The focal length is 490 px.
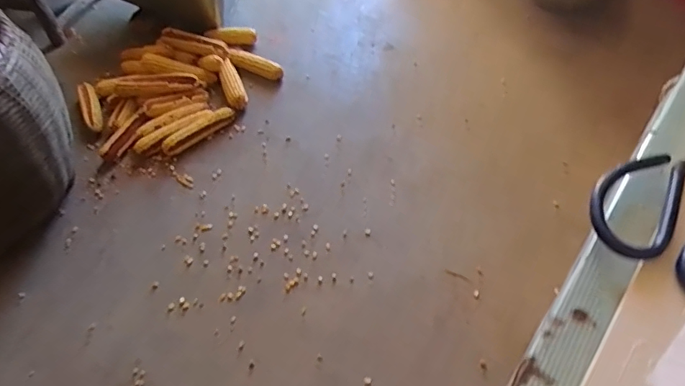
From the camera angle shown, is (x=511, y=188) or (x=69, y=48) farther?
(x=69, y=48)

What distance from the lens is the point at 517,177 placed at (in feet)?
3.754

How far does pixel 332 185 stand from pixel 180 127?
406 millimetres

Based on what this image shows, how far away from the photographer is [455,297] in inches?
38.35

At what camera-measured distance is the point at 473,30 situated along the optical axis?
148.1 centimetres

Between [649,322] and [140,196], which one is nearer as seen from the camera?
[649,322]

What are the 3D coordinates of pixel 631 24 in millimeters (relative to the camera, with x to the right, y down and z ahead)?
(904, -526, 1546)

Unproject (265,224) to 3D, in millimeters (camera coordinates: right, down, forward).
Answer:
(-170, 70, 1098)

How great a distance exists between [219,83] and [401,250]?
0.664 meters

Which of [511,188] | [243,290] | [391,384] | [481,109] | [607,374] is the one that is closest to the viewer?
[607,374]

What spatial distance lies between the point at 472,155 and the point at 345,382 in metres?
0.616

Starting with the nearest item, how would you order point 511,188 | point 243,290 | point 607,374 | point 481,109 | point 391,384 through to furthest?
point 607,374 → point 391,384 → point 243,290 → point 511,188 → point 481,109

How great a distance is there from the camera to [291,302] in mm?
995

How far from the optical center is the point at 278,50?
1441mm

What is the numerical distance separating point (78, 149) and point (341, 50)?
0.744m

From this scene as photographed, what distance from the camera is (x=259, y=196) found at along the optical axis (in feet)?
3.716

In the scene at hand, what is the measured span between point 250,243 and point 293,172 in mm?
206

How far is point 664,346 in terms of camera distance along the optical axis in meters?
0.266

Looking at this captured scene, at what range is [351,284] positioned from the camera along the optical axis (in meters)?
1.011

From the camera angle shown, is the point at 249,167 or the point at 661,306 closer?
the point at 661,306

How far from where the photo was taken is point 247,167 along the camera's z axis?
1.171 m

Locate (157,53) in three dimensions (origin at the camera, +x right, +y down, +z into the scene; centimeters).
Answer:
(-49.2, -37.0, 131.3)

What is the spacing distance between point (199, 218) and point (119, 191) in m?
0.239
